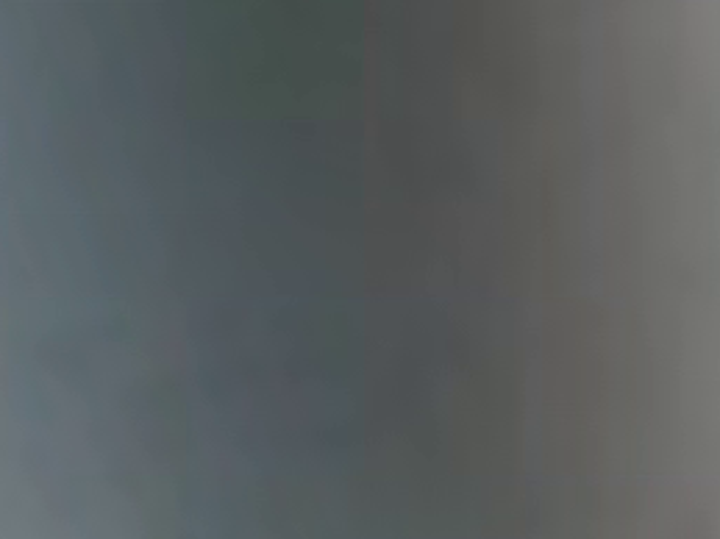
Question: Depth estimate for the point at (84, 143), please. [mm] Answer in a sentence.
Answer: The depth at the point at (84, 143) is 42 mm.

Question: How much distance separates the camera from the point at (246, 512)? [mm] Answer in a sentence.
Answer: The point at (246, 512) has a depth from the camera of 50 mm.

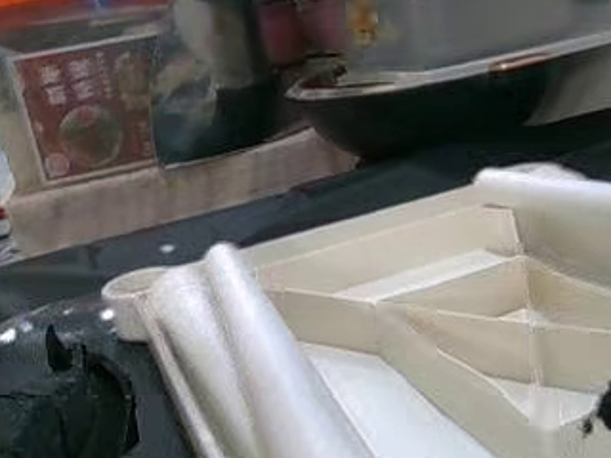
Question: Depth estimate for the point at (243, 302), please. [mm] Answer in a sentence.
Answer: The depth at the point at (243, 302) is 433 mm.

Question: How much distance separates the camera from the point at (138, 312)? [mm] Answer in a sentence.
Answer: The point at (138, 312) has a depth from the camera of 544 mm.

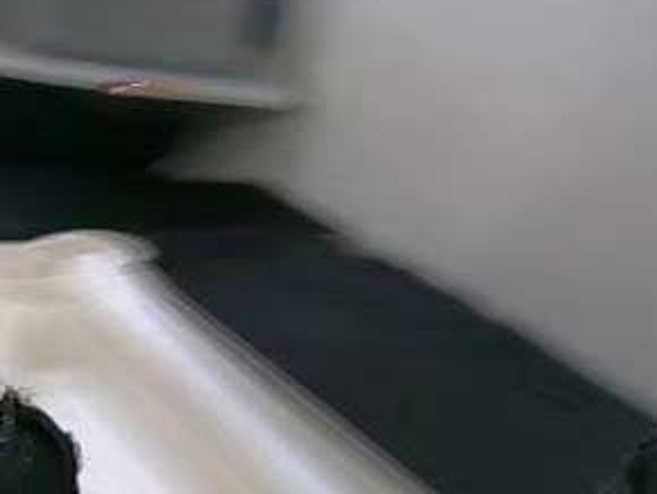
Question: Depth estimate for the point at (286, 168), please. [mm] Answer in a sentence.
Answer: The depth at the point at (286, 168) is 903 mm.

Question: How much distance separates the camera from the point at (30, 318)? [mm] Answer in a sentence.
Answer: The point at (30, 318) has a depth from the camera of 459 mm.

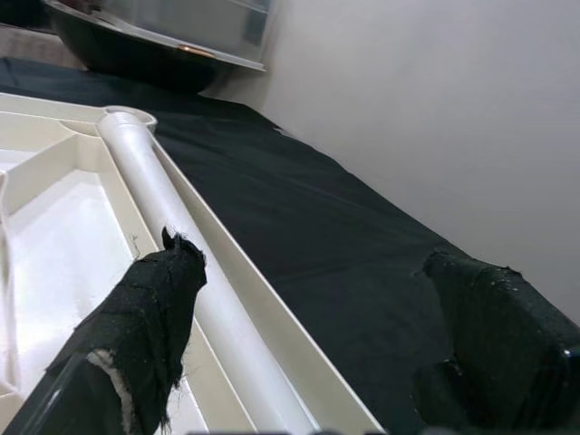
Question: Depth estimate for the point at (341, 310), please. [mm] Answer in a sentence.
Answer: The depth at the point at (341, 310) is 288 mm.

Question: How much distance separates the camera from the point at (35, 46)? [mm] Answer in a sentence.
Answer: The point at (35, 46) has a depth from the camera of 830 mm.

